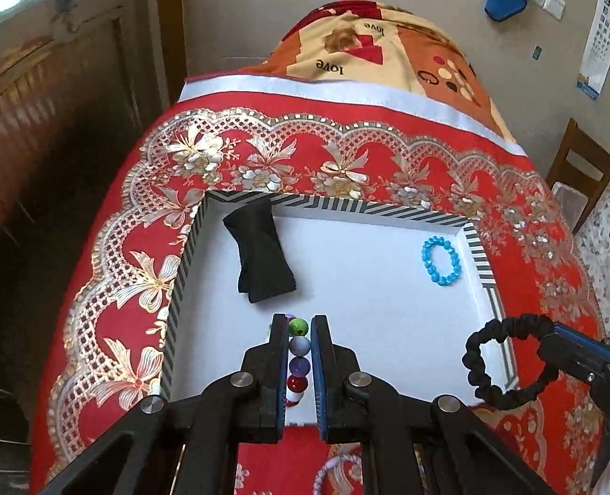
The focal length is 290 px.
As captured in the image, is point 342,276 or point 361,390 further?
point 342,276

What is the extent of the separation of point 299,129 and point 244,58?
45.9 cm

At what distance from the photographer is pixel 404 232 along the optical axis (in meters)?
0.347

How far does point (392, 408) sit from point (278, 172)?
35.5 centimetres

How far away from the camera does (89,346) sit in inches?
8.51

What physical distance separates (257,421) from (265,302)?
8.14 inches

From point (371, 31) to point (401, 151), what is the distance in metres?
0.366

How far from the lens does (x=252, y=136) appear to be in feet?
1.301

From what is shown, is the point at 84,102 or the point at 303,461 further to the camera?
the point at 84,102

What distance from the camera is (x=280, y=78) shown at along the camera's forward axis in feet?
1.411

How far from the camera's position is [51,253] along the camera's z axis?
0.327 m

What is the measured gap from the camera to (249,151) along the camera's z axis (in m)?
0.394

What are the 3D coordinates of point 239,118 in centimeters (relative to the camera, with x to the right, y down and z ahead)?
(-9.8, -19.8, 40.5)

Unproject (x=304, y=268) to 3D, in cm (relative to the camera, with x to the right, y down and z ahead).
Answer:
(0.0, 2.2, 29.9)

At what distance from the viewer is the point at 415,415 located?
0.064 m

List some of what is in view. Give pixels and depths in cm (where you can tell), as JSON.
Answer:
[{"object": "wooden chair", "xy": [583, 170]}, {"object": "black pouch", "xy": [261, 257], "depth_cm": 26.3}, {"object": "multicoloured bead bracelet", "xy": [299, 362]}, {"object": "pale bead bracelet", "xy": [339, 484]}, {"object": "blue bead bracelet", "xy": [441, 260]}, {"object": "folded blanket", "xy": [376, 52], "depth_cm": 46.7}]

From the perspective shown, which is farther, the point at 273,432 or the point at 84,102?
the point at 84,102

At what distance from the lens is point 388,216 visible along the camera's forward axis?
0.335m
